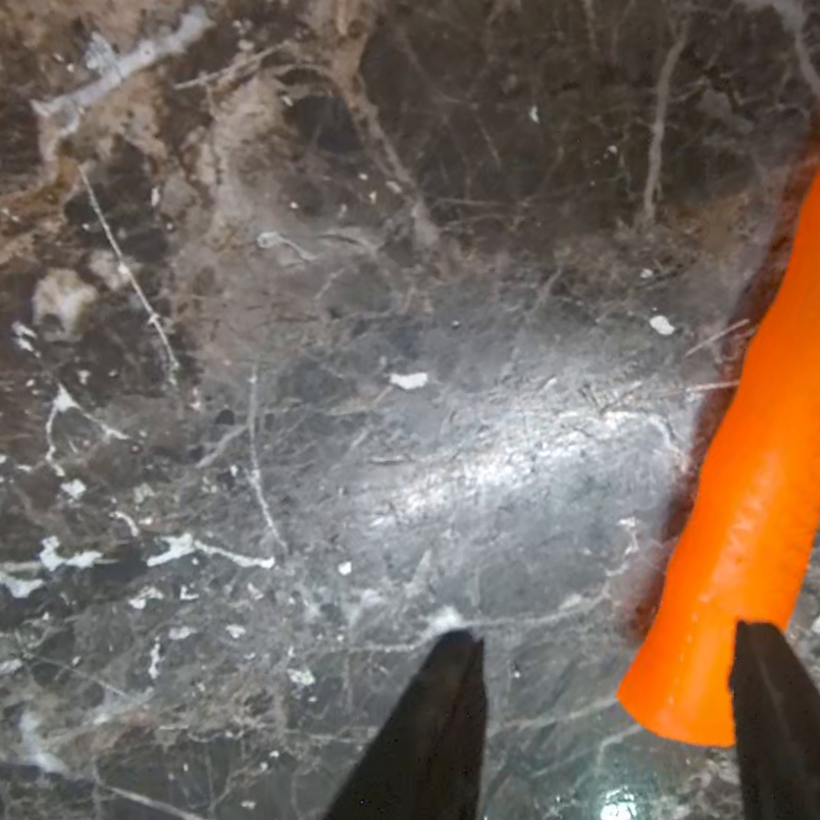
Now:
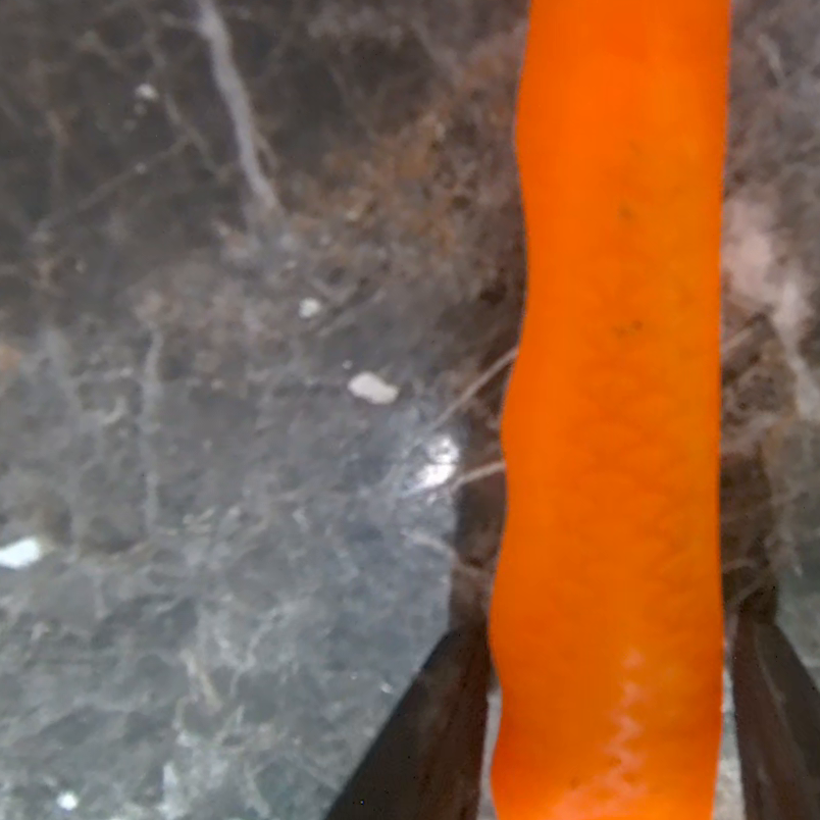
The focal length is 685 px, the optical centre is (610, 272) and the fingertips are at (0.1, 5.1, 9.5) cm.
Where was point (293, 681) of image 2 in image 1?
[537, 504]
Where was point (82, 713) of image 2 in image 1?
[391, 500]
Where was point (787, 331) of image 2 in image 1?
out of view
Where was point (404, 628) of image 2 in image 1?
[621, 479]
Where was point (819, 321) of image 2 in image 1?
out of view
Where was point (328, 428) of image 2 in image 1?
[629, 342]
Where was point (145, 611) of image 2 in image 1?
[469, 435]
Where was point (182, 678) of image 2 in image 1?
[469, 488]
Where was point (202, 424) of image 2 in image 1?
[560, 324]
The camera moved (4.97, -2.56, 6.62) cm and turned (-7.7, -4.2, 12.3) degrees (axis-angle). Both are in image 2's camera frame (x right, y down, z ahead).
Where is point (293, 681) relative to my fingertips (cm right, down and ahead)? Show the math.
In image 1: (537, 504)
Lens distortion: small
With the camera's turn undone = (537, 504) rotated by (7.7, 4.2, -12.3) degrees = (628, 410)
Parallax in x = 628 - 293 = 335 px
Pixels from centre = 628 - 610 = 18 px
Depth = (focal length * move right - pixels from centre * move ahead) / parallax = (685 * 4.97 - 18 * 6.62) / 335 = (3404.45 - 119.16) / 335 = 3285.29 / 335 = 9.8 cm
Right of the camera ≈ -4.6 cm
Down from the camera ≈ 5.5 cm
Offset = (right, down, depth) - fingertips = (-4.6, 5.5, 9.8) - (0.1, 5.1, 9.5) = (-4.7, 0.4, 0.3) cm
Between the fingers? maybe
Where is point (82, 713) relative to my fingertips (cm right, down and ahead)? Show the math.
In image 1: (391, 500)
Lens distortion: small
With the camera's turn undone = (391, 500) rotated by (7.7, 4.2, -12.3) degrees = (493, 433)
Parallax in x = 493 - 82 = 411 px
Pixels from centre = 493 - 610 = -117 px
Depth = (focal length * move right - pixels from centre * move ahead) / parallax = (685 * 4.97 - (-117) * 6.62) / 411 = (3404.45 - (-774.54)) / 411 = 4178.99 / 411 = 10.2 cm
Right of the camera ≈ -7.9 cm
Down from the camera ≈ 6.1 cm
Offset = (right, down, depth) - fingertips = (-7.9, 6.1, 10.2) - (0.1, 5.1, 9.5) = (-8.0, 1.0, 0.7) cm
Between the fingers? no
